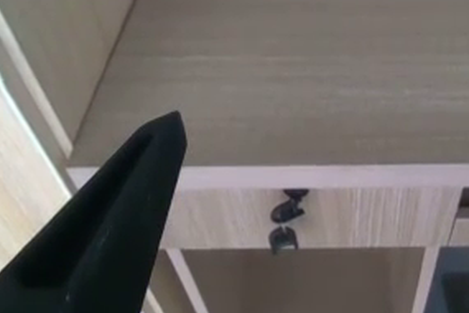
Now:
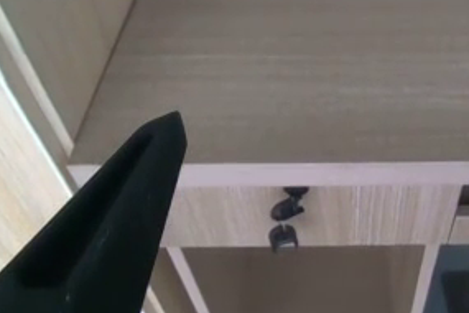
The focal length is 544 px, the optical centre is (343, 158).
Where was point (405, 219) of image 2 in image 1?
[405, 222]
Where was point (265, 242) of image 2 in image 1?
[265, 245]
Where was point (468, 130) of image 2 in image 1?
[468, 133]
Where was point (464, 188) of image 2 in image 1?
[465, 190]
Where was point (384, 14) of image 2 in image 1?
[384, 15]
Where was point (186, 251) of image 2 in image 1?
[186, 253]
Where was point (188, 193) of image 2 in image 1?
[188, 195]
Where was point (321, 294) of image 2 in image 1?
[322, 295]
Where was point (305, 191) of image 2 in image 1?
[305, 194]
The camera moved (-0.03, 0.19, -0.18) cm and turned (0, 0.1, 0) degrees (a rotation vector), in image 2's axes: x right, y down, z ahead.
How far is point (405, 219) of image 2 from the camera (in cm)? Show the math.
Same point in image 1: (405, 222)
Lens distortion: small
With the camera's turn undone = (405, 222) rotated by (0, -0.1, 0) degrees = (404, 222)
Parallax in y = 222 - 219 = 3 px, too small to triangulate
Estimated depth ≈ 51.6 cm
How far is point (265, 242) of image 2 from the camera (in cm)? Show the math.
Same point in image 1: (265, 245)
Lens distortion: small
With the camera's turn undone = (265, 245) rotated by (0, -0.1, 0) degrees = (264, 245)
Parallax in y = 245 - 242 = 3 px, too small to triangulate
Estimated depth ≈ 54.2 cm
